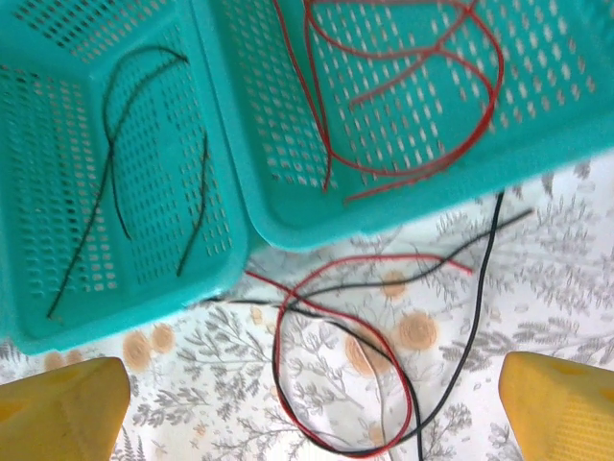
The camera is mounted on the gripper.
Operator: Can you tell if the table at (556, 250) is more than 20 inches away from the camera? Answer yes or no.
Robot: No
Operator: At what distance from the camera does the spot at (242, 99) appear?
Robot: About 9.5 inches
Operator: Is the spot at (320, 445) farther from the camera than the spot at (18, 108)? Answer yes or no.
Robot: No
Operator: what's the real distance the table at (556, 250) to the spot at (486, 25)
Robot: About 6.6 inches
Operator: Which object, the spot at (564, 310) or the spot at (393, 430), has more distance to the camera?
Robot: The spot at (393, 430)
